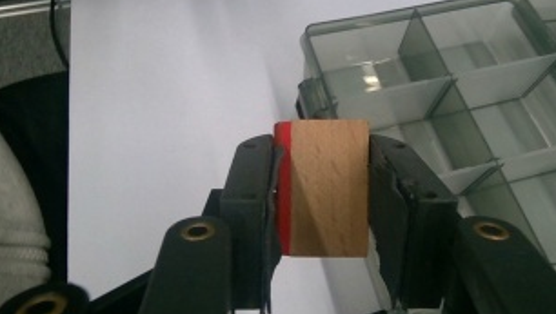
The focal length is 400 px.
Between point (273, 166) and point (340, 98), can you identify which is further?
point (340, 98)

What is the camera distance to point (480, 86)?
0.682ft

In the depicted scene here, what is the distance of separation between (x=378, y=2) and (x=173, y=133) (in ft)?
0.547

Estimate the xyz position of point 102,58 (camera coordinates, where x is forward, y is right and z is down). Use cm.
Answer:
(25.2, -11.2, -6.3)

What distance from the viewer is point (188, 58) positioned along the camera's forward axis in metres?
0.251

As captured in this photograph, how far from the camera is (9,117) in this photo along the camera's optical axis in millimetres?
320

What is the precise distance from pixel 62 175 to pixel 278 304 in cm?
20.5

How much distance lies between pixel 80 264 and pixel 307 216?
0.158 m

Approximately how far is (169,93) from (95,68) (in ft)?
0.176

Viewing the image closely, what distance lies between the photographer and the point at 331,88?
0.789ft

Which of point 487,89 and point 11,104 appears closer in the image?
point 487,89

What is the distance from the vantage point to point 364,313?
19.1 centimetres

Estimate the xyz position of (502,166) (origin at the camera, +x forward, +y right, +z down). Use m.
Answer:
(0.177, 0.102, 0.004)

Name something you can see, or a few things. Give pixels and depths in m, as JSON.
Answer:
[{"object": "small wooden block", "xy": [329, 189], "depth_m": 0.088}]

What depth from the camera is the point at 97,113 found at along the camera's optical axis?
0.236m

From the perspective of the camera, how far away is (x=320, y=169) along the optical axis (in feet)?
0.287

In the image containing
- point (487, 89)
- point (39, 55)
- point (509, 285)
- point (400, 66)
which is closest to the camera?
point (509, 285)

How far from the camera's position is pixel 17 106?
0.329 m
